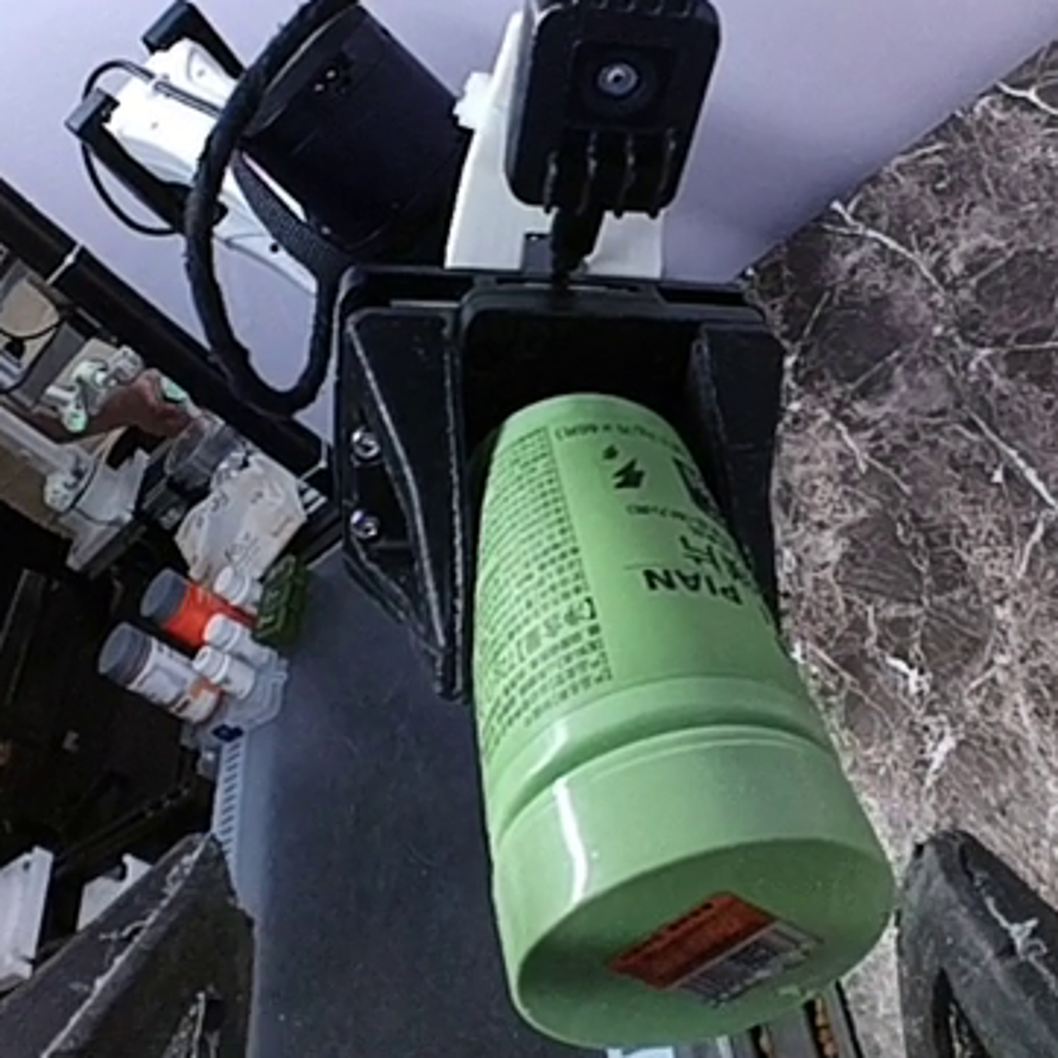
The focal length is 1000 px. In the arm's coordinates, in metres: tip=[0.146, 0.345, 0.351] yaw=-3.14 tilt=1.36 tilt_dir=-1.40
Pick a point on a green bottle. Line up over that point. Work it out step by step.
Green bottle: at (694, 866)
Going straight down, the gripper lands at: (646, 922)
Offset right in the picture ≈ 0.008 m
Offset up in the picture ≈ 0.004 m
Picture right, in the arm's axes = (cos(yaw), sin(yaw)) = (cos(-3.14), sin(-3.14)) = (-1.000, -0.002)
Picture up, in the arm's axes = (-sin(yaw), cos(yaw)) = (0.002, -1.000)
Move = offset right · picture right + offset up · picture up = 0.008 · (-1.000, -0.002) + 0.004 · (0.002, -1.000) = (-0.008, -0.004) m
New position = tip + move = (0.146, 0.345) + (-0.008, -0.004) = (0.138, 0.341) m
Length of the move = √((-0.008)² + (-0.004)²) = 0.009 m
Lined up already (within 0.02 m)? 0.009 < 0.02, so yes
